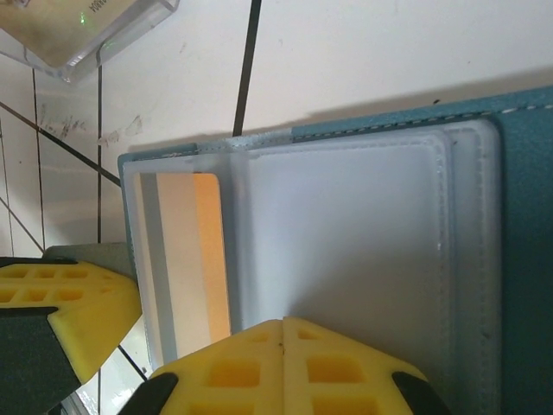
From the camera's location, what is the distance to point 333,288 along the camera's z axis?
0.268 feet

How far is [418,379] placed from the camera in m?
0.061

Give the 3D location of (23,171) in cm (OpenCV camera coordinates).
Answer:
(-20.4, -3.2, 27.3)

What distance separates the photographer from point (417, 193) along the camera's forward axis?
0.066 metres

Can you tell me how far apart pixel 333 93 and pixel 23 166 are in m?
0.286

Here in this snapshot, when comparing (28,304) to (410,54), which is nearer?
(410,54)

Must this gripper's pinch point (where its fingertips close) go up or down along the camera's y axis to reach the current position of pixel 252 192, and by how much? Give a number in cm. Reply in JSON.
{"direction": "up", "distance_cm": 4.0}

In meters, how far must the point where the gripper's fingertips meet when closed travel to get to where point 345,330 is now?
0.019

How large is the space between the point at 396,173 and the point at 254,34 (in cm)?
6.0

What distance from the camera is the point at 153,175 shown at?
127 mm

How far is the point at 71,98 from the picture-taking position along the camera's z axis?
18.9 centimetres

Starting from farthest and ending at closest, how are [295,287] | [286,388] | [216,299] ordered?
1. [216,299]
2. [295,287]
3. [286,388]

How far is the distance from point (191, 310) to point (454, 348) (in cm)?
8.6

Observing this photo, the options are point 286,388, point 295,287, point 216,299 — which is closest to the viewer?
point 286,388

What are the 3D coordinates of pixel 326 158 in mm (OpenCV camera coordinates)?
(12, -12, 79)

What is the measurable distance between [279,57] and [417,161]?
5.0cm

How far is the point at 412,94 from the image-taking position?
7.2 centimetres

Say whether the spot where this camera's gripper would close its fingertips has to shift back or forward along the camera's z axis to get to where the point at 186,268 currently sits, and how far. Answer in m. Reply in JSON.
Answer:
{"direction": "forward", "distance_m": 0.027}

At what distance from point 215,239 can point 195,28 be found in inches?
2.78

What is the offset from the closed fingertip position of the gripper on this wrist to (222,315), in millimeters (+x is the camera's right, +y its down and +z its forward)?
(-19, -1, 17)

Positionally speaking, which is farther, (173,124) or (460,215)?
(173,124)

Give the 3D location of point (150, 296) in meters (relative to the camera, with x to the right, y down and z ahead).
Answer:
(-0.052, 0.035, 0.142)

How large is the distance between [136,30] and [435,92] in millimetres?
121

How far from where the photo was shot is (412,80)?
7.2 cm

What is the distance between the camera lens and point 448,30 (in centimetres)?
6.6

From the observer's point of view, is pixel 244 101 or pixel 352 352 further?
pixel 244 101

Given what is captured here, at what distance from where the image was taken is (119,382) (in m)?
0.207
